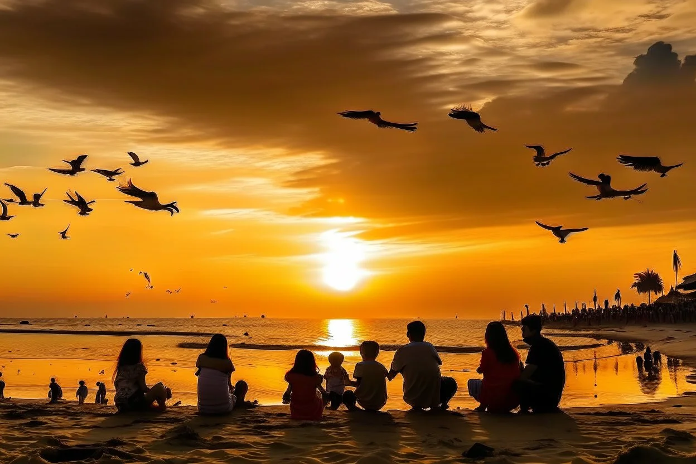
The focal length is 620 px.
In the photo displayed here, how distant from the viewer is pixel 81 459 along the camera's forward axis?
665 cm

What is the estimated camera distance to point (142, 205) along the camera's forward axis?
17.0 meters

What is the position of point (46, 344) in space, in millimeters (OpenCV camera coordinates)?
(-27679, 10300, 56656)

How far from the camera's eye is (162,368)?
98.4 ft

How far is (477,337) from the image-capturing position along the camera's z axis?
74000 mm

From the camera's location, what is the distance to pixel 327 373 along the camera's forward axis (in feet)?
36.0

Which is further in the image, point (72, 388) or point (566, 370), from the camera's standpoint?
point (566, 370)

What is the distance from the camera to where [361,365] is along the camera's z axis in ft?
33.4

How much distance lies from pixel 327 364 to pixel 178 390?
15314 millimetres

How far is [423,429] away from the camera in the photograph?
28.4 feet

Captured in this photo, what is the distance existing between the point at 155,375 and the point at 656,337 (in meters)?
43.1

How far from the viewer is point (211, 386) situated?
31.4 feet

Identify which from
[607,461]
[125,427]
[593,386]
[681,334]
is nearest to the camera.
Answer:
[607,461]

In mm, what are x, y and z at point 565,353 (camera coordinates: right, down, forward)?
(14731, 8205, 41812)

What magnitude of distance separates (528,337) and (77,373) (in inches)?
935

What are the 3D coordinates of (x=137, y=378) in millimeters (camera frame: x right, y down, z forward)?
(-3329, 2315, 9773)

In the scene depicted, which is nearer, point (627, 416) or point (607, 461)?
point (607, 461)

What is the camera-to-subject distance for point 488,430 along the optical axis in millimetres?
8508

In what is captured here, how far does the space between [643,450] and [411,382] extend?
13.9 ft

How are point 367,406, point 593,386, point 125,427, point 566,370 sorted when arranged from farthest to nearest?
point 566,370 → point 593,386 → point 367,406 → point 125,427

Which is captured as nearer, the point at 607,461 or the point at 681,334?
the point at 607,461

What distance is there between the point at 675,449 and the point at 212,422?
609 centimetres

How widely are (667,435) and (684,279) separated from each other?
114 ft
